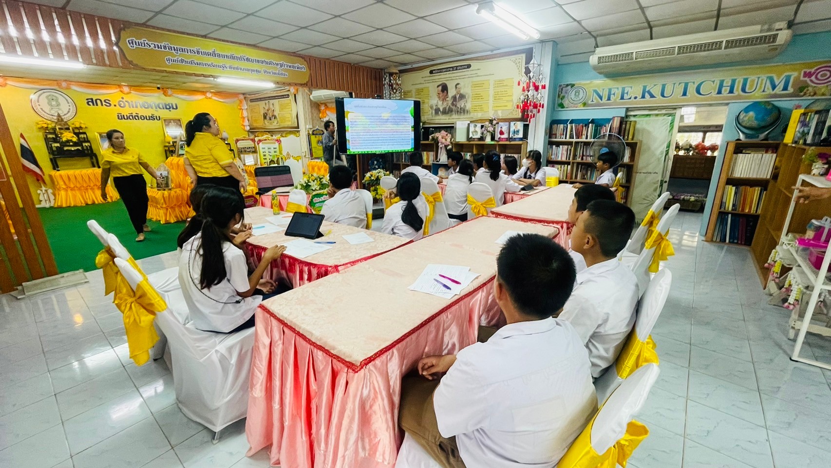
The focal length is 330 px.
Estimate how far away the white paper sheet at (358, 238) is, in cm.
222.1
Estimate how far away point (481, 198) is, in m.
3.40
